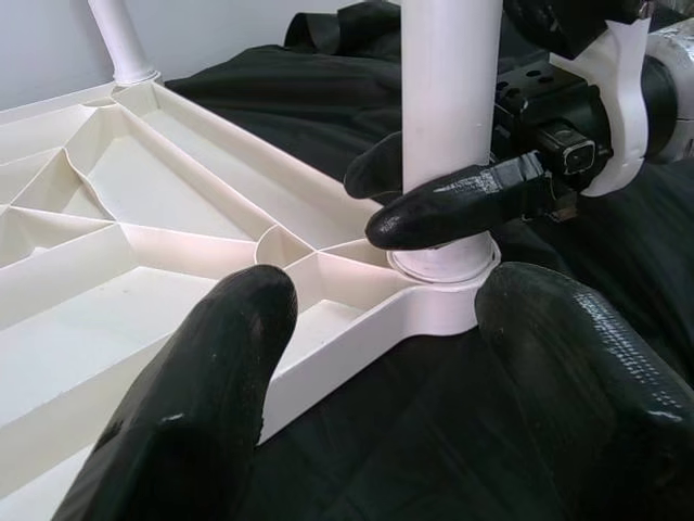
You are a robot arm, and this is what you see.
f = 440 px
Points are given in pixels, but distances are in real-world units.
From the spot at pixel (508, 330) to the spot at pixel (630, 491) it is 0.031 m.
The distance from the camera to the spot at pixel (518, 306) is 0.082 m.
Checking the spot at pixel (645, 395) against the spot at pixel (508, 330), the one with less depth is the spot at pixel (645, 395).
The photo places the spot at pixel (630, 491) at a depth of 0.060 m.
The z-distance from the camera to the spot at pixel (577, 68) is 0.153 m.
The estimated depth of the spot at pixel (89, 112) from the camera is 0.325 m.
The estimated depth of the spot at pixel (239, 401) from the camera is 0.065 m.
